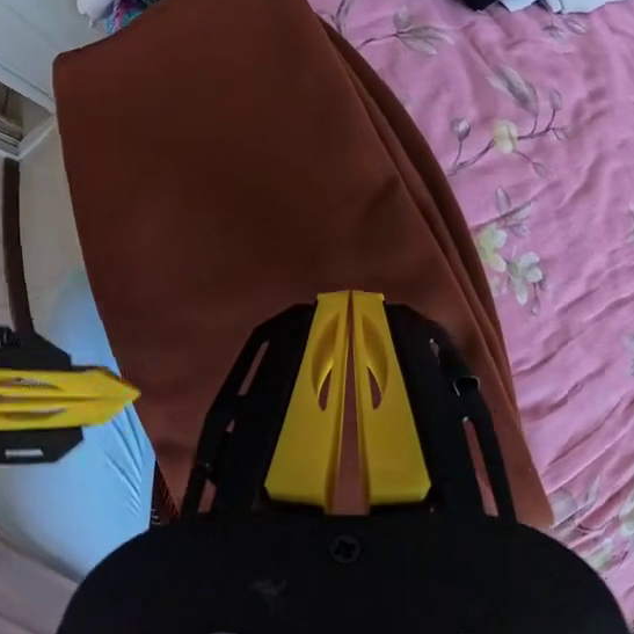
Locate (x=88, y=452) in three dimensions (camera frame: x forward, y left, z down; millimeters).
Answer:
(341, 293, 176)

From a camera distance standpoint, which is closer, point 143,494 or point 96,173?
point 96,173

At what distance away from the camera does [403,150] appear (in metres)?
0.247

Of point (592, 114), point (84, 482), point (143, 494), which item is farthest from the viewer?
point (143, 494)

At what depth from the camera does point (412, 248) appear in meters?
0.247

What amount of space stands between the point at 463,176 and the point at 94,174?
349 mm

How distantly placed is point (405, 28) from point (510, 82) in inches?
5.09

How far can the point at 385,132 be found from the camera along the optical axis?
0.788 feet

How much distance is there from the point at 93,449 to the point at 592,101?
2.417ft

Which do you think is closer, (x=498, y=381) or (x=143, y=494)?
(x=498, y=381)

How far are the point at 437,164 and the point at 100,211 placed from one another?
30.7 cm

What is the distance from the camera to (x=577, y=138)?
23.9cm

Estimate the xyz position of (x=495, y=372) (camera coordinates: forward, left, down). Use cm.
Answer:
(25.0, -15.2, 5.0)

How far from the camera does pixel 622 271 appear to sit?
0.248 metres

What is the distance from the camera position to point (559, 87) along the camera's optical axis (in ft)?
0.770

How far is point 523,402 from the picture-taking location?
0.893 ft

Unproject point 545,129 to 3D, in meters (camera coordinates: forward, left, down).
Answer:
(0.243, -0.232, -0.190)

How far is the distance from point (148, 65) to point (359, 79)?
0.204 meters

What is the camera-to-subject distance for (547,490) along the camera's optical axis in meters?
0.274

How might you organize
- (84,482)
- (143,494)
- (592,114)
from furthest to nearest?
(143,494) > (84,482) > (592,114)

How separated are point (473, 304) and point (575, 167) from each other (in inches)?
7.62

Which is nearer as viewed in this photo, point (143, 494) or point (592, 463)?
point (592, 463)

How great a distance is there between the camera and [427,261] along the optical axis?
0.247 m
